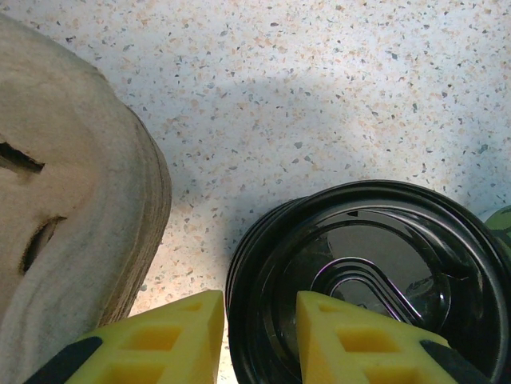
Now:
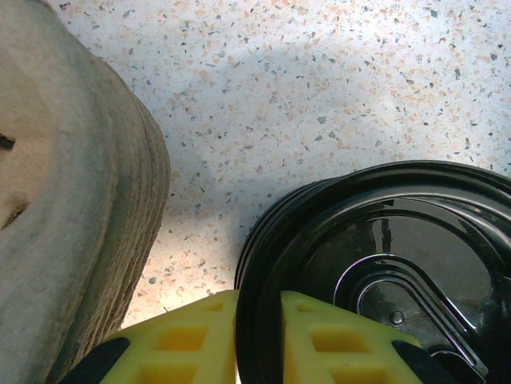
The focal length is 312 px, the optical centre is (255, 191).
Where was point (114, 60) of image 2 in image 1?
[114, 88]
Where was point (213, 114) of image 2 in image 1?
[202, 138]
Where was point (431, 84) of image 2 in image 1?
[393, 116]
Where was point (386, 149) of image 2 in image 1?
[354, 171]
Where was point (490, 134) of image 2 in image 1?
[443, 159]
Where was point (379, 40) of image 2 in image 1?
[348, 77]
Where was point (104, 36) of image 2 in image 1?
[105, 66]
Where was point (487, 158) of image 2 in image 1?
[440, 181]
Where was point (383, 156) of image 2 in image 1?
[352, 177]
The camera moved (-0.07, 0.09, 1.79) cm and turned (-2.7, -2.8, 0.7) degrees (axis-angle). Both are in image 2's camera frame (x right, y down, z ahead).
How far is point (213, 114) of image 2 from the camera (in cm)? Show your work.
Same point in image 1: (202, 138)
Lens distortion: small
With the camera's turn undone = (202, 138) rotated by (2.7, 2.8, -0.7) degrees = (216, 124)
Parallax in y = 124 − 114 = 10 px
Pixels from centre = 124 − 191 = -67 px
Depth = (focal length × move down − pixels from centre × move ahead) ÷ parallax = (312 × 0.09 − (-67) × 1.79) ÷ 10 = (28.08 − (-119.93)) ÷ 10 = 148.01 ÷ 10 = 14.8 cm
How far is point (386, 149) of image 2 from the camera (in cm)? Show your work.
Same point in image 1: (354, 171)
Lens distortion: small
With the camera's turn undone = (354, 171) rotated by (2.7, 2.8, -0.7) degrees = (371, 154)
Parallax in x = 371 − 386 = -15 px
Pixels from centre = 371 − 255 = 116 px
Depth = (focal length × move right − pixels from centre × move ahead) ÷ parallax = (312 × (-0.07) − 116 × 1.79) ÷ (-15) = (-21.84 − 207.64) ÷ (-15) = -229.48 ÷ (-15) = 15.3 cm
